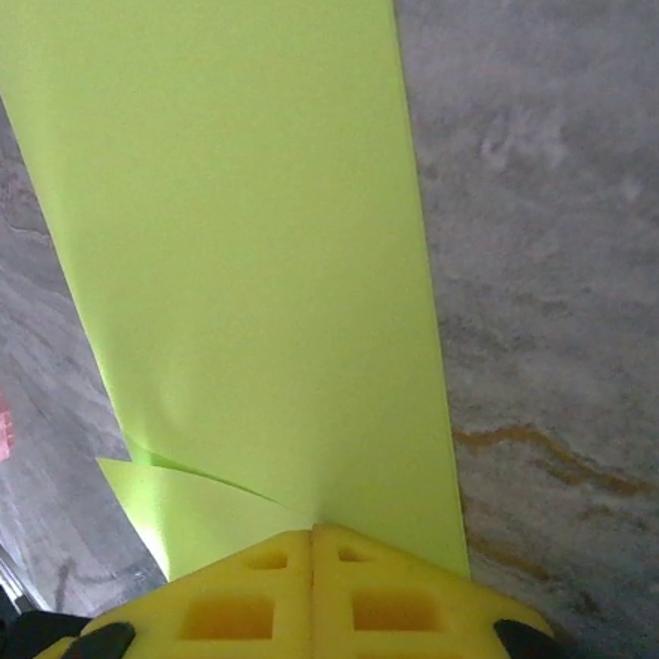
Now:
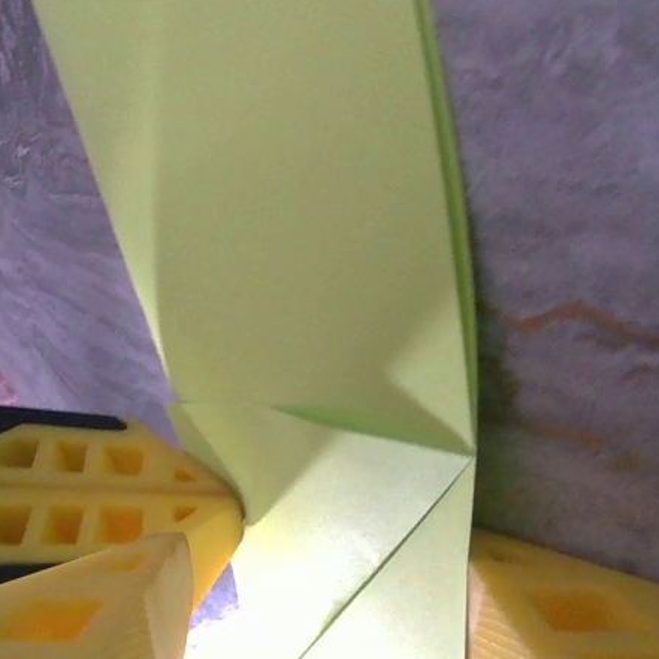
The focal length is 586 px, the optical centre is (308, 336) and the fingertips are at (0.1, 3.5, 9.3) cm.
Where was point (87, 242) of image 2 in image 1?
[48, 281]
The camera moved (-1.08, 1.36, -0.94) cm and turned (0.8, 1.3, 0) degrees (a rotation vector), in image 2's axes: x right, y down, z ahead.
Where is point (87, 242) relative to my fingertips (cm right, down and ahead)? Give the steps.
In image 1: (48, 281)
Lens distortion: small
Without the rotation = (48, 281) rotated by (-0.8, -1.3, 0) degrees = (32, 289)
Shift in x = 32 − 87 = -55 px
Pixels from centre = 32 − 308 = -276 px
Depth = (focal length × move right − pixels from centre × move ahead) ÷ shift = (586 × (-1.08) − (-276) × (-0.94)) ÷ (-55) = (-632.88 − 259.44) ÷ (-55) = -892.32 ÷ (-55) = 16.2 cm
Right of the camera = (x − centre x) × depth ÷ focal length = (87 − 308) × 16.2 ÷ 586 = -6.1 cm
Down from the camera = (y − centre y) × depth ÷ focal length = (242 − 336) × 16.2 ÷ 586 = -2.6 cm
Offset = (right, down, depth) − fingertips = (-6.1, -2.6, 16.2) − (0.1, 3.5, 9.3) = (-6.2, -6.1, 6.9) cm
Would closing now pinch that exact spot? no
